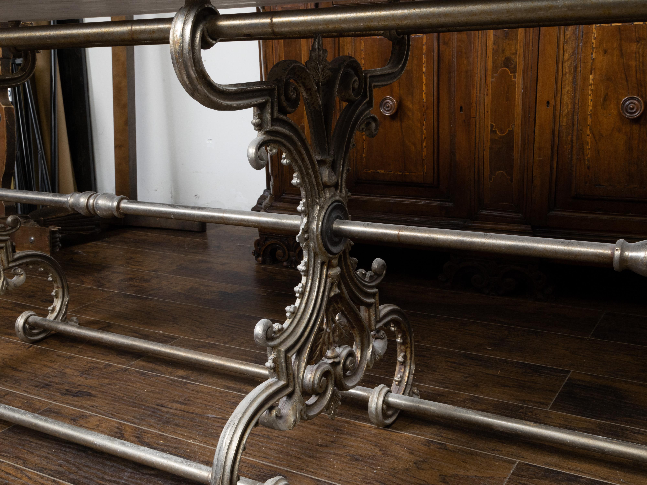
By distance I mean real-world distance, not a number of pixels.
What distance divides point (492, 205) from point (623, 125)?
429 mm

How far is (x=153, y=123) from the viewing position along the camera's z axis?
10.3 feet

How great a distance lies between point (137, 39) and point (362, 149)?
3.92ft

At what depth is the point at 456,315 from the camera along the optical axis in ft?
6.21

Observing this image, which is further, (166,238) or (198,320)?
(166,238)

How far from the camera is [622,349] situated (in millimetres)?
1624

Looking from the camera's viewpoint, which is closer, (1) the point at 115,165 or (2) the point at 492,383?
(2) the point at 492,383

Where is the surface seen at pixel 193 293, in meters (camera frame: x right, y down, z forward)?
(-0.42, 0.17, 2.13)

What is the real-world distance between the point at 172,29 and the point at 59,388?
97cm

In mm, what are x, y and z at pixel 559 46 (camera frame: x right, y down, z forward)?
(660, -547, 1829)

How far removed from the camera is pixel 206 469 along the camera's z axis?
1.02 metres

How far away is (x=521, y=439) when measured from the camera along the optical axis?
1235mm

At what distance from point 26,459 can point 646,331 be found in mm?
1512

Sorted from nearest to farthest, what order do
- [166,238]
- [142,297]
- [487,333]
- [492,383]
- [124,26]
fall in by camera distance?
[124,26], [492,383], [487,333], [142,297], [166,238]

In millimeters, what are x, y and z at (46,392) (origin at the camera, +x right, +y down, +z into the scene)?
(-621, 337, 1469)

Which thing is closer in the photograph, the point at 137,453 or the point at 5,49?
the point at 137,453

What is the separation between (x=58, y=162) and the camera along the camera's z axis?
10.2 ft

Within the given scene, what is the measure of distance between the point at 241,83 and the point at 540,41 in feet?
4.18

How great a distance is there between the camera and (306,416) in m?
1.03

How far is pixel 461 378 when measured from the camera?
1494 mm

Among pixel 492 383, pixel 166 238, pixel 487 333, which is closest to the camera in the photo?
pixel 492 383

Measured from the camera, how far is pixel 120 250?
265cm

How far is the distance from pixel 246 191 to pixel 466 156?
1269mm
